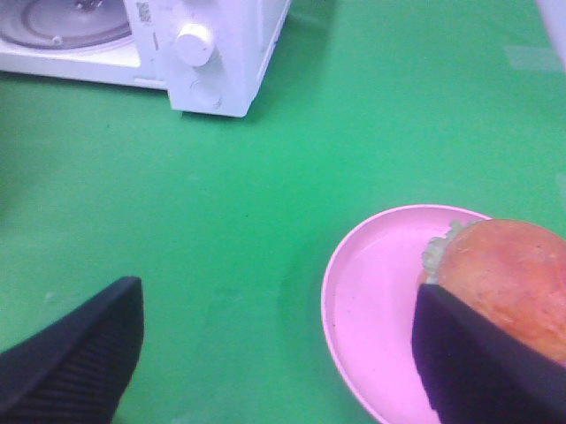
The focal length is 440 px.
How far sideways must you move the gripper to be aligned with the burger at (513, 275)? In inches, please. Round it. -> right: 6
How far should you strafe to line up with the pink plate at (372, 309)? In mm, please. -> right: 79
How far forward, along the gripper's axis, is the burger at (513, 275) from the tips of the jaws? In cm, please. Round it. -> 14
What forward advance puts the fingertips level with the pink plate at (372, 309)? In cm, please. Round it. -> 21
